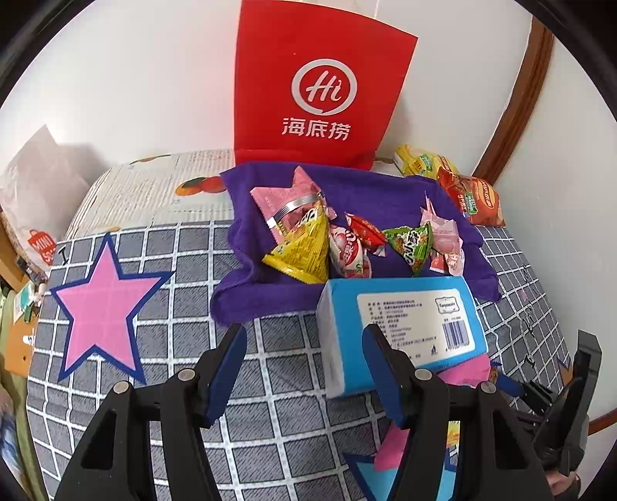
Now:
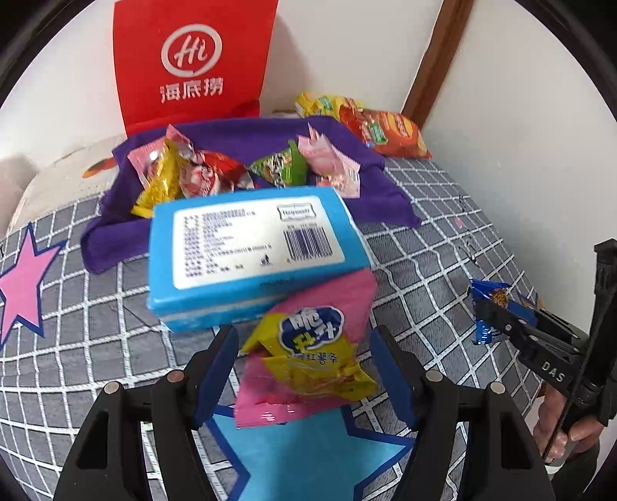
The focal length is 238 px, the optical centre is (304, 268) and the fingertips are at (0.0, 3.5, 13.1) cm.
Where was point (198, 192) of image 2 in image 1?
[342, 256]
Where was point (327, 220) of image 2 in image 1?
[465, 313]
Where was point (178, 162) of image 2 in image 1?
[326, 222]
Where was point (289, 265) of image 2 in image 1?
[447, 354]
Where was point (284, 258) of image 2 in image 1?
[444, 348]
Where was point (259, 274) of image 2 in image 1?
[430, 362]
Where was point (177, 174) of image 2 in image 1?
[327, 236]
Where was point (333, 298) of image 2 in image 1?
[467, 377]
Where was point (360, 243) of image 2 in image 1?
[482, 333]
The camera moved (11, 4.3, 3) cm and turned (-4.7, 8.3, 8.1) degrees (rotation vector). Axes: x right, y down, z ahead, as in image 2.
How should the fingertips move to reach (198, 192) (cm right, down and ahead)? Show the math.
Match in image 1: (342, 256)
Lens distortion: too large to triangulate
Depth by eye ≈ 21.7 cm
Right of the camera ≈ -10.8 cm
Down from the camera ≈ -7.8 cm
From the fingertips = (right, down, depth) − fingertips = (-10.8, -7.8, 21.7) − (0.0, 3.5, 13.1) = (-10.8, -11.3, 8.6) cm
Is that point where the fingertips would close? no
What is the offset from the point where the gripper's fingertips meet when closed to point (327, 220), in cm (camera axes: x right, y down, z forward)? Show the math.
Match in image 1: (465, 313)
Lens distortion: too large to triangulate
Depth by eye ≈ 17.7 cm
Right of the camera = (x − centre x) × depth / focal length = (327 − 304) × 17.7 / 238 = 1.7 cm
Down from the camera = (y − centre y) × depth / focal length = (220 − 268) × 17.7 / 238 = -3.6 cm
From the fingertips = (right, down, depth) − fingertips = (1.7, -3.6, 17.7) − (0.0, 3.5, 13.1) = (1.7, -7.1, 4.6) cm
Is that point where the fingertips would close? no
